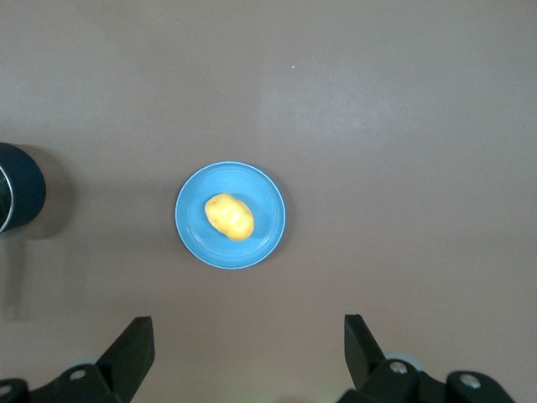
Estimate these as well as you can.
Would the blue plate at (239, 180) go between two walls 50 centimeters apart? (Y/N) Y
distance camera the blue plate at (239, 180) about 57.8 centimeters
